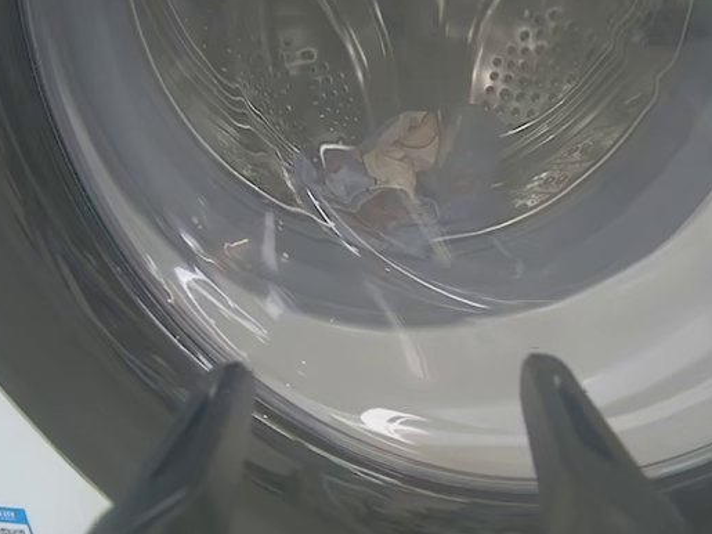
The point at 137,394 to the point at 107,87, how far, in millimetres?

135 millimetres

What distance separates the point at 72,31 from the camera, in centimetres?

28.4 centimetres

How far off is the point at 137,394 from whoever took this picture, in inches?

12.4 inches

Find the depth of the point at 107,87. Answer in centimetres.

29.1 centimetres

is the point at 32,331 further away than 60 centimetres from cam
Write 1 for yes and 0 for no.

0

